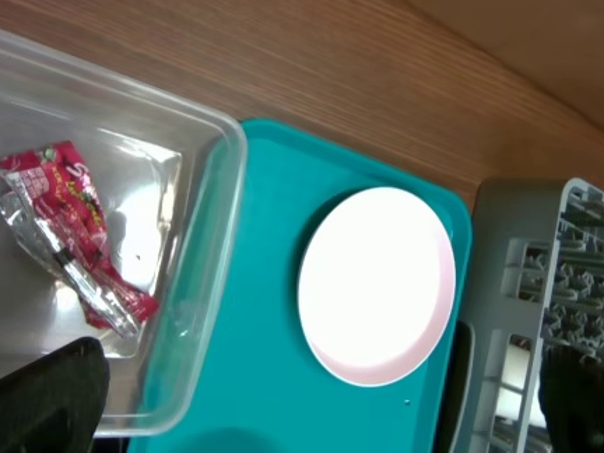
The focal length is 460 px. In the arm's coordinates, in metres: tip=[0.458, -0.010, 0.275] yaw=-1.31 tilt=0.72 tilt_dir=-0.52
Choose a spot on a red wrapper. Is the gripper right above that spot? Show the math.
Red wrapper: pixel (46, 172)
Spot straight below the gripper: (123, 256)
Gap right in the picture ≈ -0.051 m
Gap up in the picture ≈ 0.057 m
Picture right, in the arm's axes = (cos(yaw), sin(yaw)) = (cos(-1.31), sin(-1.31)) = (0.258, -0.966)
Picture up, in the arm's axes = (-sin(yaw), cos(yaw)) = (0.966, 0.258)
Move = gap right × picture right + gap up × picture up = -0.051 × (0.258, -0.966) + 0.057 × (0.966, 0.258) = (0.042, 0.064) m
Goal = tip + move = (0.458, -0.010) + (0.042, 0.064) = (0.500, 0.054) m
Length of the move = √(0.042² + 0.064²) = 0.077 m
Lined up (within 0.02 m)? 0.077 ≥ 0.02, so no
